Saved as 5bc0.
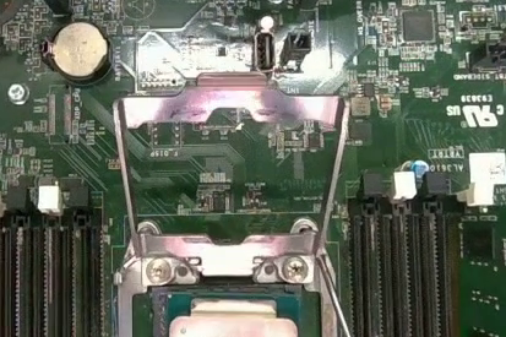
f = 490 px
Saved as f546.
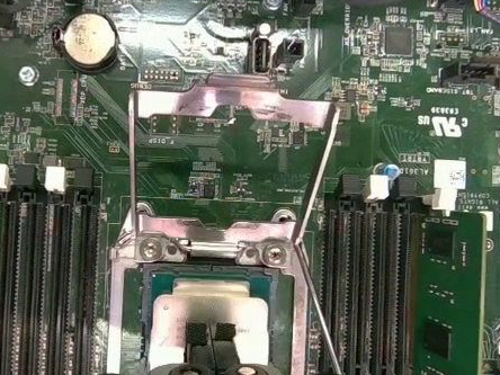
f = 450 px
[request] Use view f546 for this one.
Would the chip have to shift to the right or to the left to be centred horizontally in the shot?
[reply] left
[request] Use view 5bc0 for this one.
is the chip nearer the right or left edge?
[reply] right
